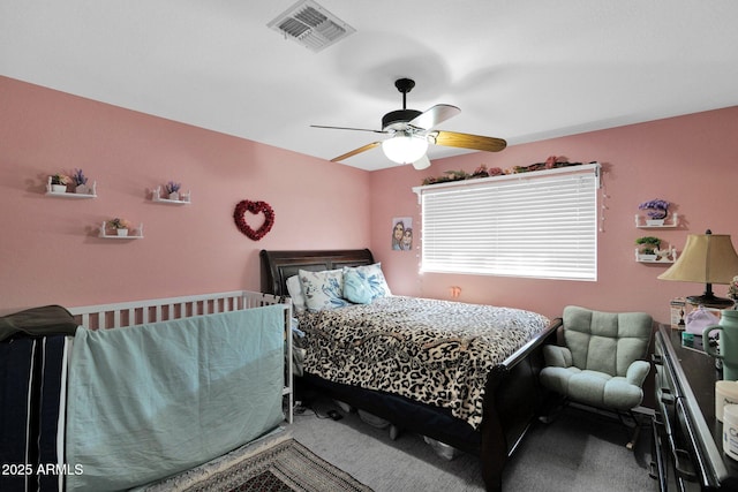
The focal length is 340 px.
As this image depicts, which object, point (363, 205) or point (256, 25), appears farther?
point (363, 205)

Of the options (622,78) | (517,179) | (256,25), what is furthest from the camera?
(517,179)

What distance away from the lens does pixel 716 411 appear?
1.10 m

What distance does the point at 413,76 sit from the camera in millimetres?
2137

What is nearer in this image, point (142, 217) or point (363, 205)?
point (142, 217)

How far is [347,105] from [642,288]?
287 centimetres

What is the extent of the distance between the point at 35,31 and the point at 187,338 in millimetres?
1774

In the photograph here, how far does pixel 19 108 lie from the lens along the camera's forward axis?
2.18 meters

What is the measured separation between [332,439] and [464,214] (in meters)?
2.66

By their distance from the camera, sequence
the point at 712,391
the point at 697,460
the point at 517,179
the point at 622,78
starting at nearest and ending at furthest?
the point at 697,460
the point at 712,391
the point at 622,78
the point at 517,179

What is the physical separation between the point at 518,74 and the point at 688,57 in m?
0.88

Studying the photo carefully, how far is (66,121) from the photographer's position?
92.7 inches

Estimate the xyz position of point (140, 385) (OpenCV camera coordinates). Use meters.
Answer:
(-1.29, 0.79, 1.92)

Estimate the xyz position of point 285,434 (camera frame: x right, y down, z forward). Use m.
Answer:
(-0.63, 1.42, 2.54)

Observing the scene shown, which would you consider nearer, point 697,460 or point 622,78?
point 697,460

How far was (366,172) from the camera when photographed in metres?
4.72

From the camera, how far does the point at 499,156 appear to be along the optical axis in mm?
3602

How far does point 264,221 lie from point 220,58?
5.90ft

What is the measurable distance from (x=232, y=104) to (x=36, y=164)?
4.32 ft

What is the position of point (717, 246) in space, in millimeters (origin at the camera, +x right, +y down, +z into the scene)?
(1771, 0, 1727)

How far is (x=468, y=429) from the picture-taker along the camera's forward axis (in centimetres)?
202

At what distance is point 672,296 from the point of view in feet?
9.00

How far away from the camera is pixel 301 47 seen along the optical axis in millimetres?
1840
